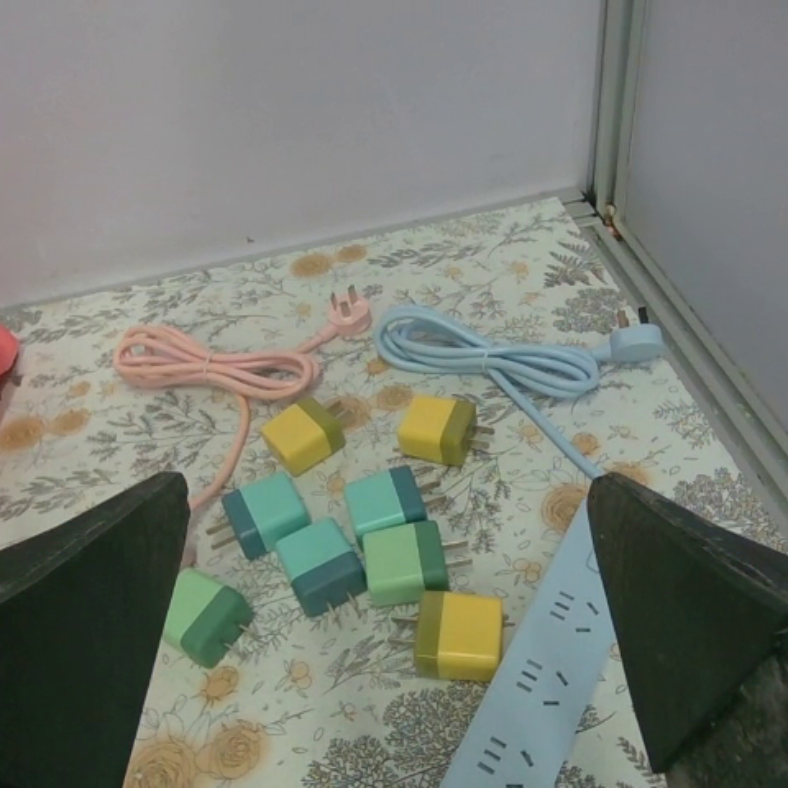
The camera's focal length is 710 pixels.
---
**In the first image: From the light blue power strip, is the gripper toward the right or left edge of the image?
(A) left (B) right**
(A)

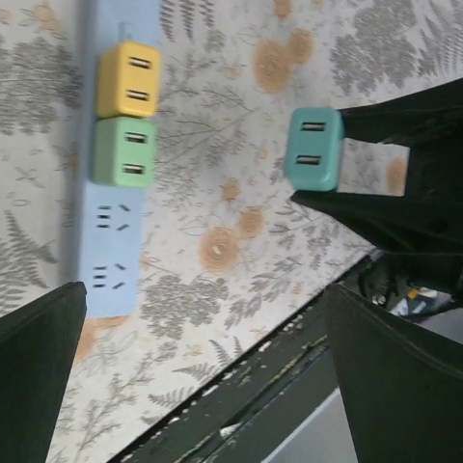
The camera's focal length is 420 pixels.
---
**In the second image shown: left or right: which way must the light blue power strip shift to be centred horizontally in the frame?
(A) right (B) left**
(A)

